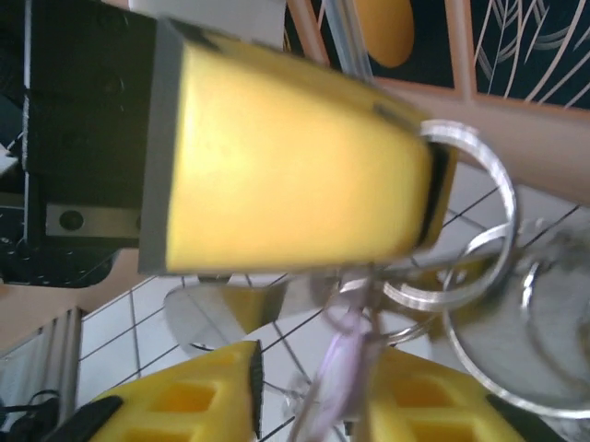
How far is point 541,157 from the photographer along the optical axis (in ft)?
1.620

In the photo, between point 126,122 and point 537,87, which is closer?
point 126,122

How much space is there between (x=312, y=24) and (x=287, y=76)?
2.384ft

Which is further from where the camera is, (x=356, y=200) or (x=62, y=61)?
(x=62, y=61)

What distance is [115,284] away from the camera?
72.2cm

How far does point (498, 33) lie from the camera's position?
17.85 inches

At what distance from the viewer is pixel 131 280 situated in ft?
2.387

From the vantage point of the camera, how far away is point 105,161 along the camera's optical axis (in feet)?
0.320

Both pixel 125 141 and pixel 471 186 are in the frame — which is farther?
pixel 471 186

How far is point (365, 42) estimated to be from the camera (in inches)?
27.54

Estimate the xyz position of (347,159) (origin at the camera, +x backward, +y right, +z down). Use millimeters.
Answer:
(-45, 7, -8)

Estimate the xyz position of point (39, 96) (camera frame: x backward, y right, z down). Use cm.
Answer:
(-8.6, -6.1, -3.1)

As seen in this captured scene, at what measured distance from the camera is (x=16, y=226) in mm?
181

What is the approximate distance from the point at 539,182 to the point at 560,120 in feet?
0.325

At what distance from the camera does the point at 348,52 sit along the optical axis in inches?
28.17

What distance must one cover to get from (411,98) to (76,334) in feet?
2.439

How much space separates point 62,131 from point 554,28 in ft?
1.628
